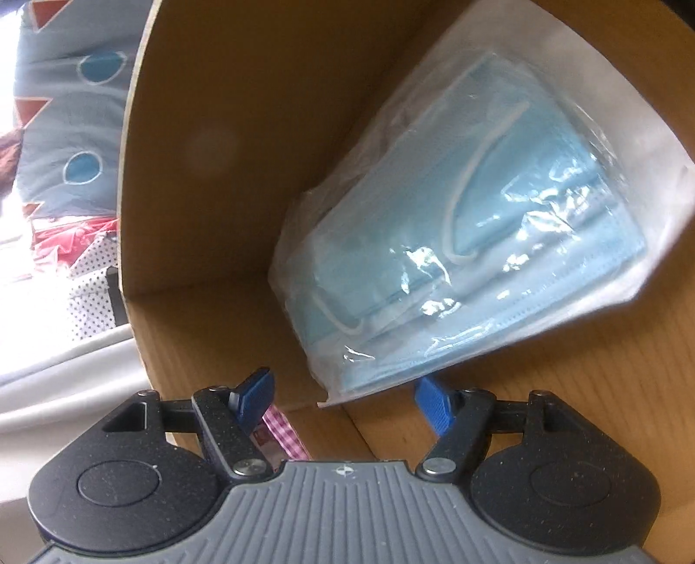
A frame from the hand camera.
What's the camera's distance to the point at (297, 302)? Around 17.4 centimeters.
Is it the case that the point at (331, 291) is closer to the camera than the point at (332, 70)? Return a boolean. False
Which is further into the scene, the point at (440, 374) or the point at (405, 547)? The point at (440, 374).
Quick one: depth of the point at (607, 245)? Around 6.9 centimeters.
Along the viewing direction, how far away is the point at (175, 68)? Around 7.3 centimeters.
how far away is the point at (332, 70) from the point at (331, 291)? Around 9.8 centimeters.
